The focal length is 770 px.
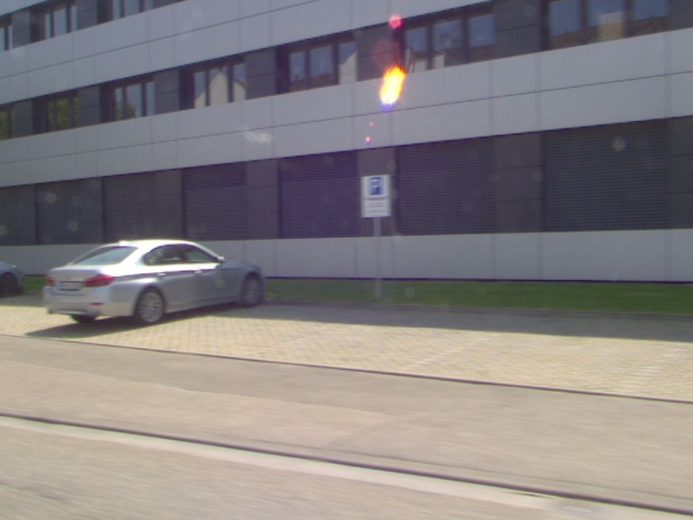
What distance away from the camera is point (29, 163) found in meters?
29.0

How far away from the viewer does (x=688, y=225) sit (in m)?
16.3

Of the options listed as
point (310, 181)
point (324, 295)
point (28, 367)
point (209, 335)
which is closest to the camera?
point (28, 367)

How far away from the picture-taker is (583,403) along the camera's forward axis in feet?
23.7

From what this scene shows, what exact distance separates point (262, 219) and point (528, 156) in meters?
8.27

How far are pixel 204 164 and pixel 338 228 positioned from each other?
526 cm

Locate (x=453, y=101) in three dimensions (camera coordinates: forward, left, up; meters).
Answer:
(19.03, -2.63, 3.74)

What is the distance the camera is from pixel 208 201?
24.2 m

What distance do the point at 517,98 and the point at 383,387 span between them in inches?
457

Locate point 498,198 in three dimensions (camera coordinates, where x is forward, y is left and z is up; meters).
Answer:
(18.65, -3.63, 1.42)

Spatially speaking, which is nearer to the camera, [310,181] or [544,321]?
[544,321]

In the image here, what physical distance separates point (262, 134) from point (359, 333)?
11791 mm

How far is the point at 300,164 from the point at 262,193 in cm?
155

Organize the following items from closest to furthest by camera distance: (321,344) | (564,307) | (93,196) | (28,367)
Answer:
(28,367) → (321,344) → (564,307) → (93,196)

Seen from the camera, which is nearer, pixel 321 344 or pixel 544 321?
pixel 321 344

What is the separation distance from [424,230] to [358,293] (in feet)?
12.5

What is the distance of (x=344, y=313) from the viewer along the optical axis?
14667 millimetres

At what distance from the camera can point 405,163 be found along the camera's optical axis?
66.3ft

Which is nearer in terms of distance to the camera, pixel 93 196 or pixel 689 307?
pixel 689 307

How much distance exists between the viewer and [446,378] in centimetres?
847

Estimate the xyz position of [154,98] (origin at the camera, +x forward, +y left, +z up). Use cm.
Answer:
(2939, 735, 592)

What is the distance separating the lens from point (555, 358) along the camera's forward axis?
30.7 feet

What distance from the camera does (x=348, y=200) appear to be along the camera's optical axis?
21246 millimetres
